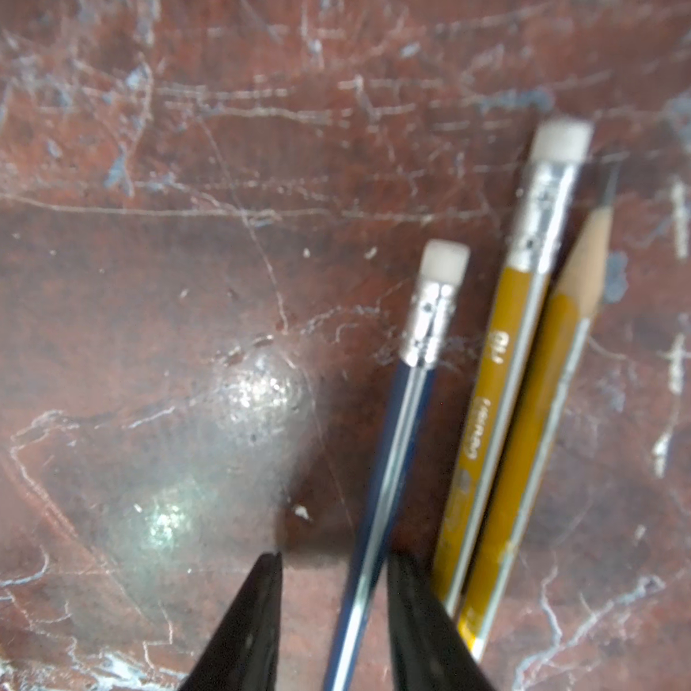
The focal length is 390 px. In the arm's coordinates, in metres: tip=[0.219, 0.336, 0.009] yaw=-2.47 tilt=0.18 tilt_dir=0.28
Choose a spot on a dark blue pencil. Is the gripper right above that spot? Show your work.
Dark blue pencil: at (396, 432)
Spot straight below the gripper: (338, 558)
Offset right in the picture ~ 0.011 m
Offset up in the picture ~ 0.038 m
Picture right, in the arm's axes = (cos(yaw), sin(yaw)) = (cos(-2.47), sin(-2.47)) = (-0.783, -0.622)
Picture up, in the arm's axes = (-sin(yaw), cos(yaw)) = (0.622, -0.783)
Move = offset right * picture right + offset up * picture up = 0.011 * (-0.783, -0.622) + 0.038 * (0.622, -0.783) = (0.015, -0.037) m
Target = tip + move = (0.219, 0.336) + (0.015, -0.037) = (0.234, 0.299) m
Length of the move = sqrt(0.015**2 + (-0.037)**2) = 0.040 m
Lined up (within 0.02 m)? 0.040 >= 0.02, so no
